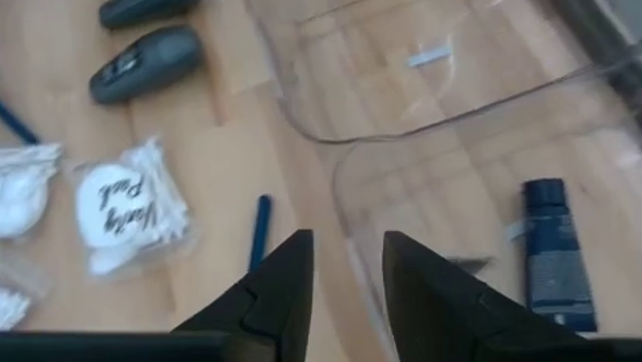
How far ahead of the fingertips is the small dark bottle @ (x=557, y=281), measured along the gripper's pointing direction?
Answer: 149 millimeters
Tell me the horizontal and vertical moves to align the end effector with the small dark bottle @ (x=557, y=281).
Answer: right by 151 millimeters and down by 114 millimeters
